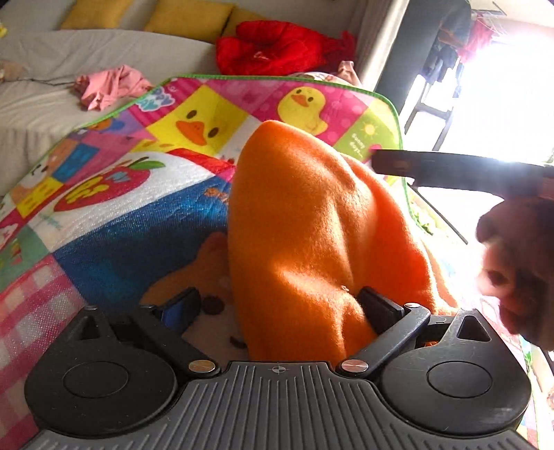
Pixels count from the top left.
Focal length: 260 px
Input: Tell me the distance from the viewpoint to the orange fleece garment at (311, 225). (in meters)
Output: 0.129 meters
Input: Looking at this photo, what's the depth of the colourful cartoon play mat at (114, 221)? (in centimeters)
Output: 17.7 centimeters
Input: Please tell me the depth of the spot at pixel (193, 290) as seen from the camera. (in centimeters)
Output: 12.5 centimeters
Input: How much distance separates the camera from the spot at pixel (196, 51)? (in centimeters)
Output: 88.5 centimeters
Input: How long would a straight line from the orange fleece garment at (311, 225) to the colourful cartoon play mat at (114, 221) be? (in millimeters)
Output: 154 millimeters
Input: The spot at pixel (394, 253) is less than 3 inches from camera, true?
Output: No
